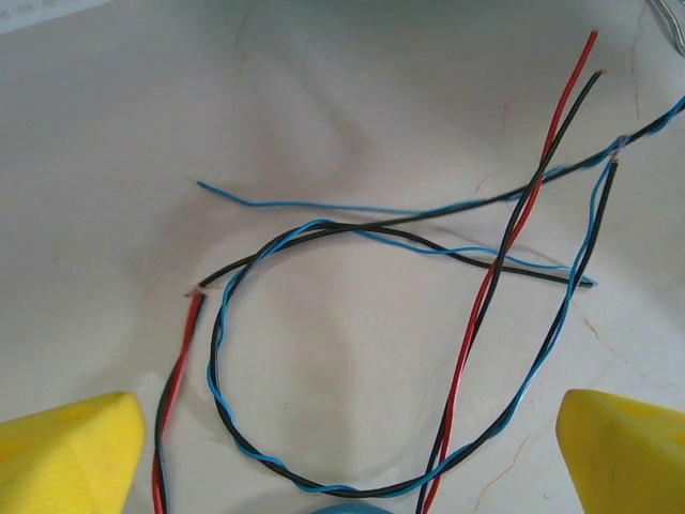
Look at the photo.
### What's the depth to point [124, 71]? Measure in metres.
About 0.220 m.

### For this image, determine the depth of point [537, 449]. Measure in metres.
About 0.234 m.

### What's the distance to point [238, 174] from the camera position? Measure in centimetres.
About 22.4 cm.

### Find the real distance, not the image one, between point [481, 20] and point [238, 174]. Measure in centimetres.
About 19.1 cm.

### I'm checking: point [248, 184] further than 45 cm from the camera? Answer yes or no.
No.

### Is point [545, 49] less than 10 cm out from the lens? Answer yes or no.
No.

